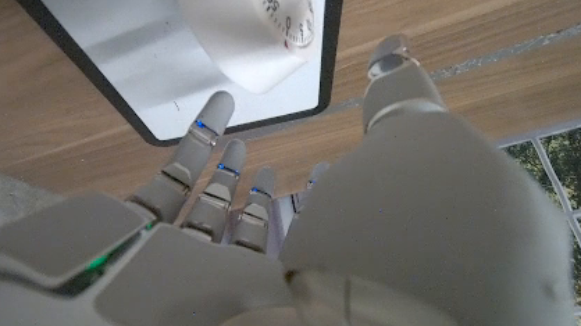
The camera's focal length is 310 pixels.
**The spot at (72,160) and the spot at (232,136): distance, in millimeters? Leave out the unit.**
195

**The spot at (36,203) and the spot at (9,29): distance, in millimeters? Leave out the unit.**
266

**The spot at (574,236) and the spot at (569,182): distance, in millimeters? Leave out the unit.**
82

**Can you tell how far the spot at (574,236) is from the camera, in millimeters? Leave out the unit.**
523

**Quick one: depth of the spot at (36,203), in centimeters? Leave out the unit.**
39.1

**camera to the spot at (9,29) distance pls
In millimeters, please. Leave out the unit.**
211

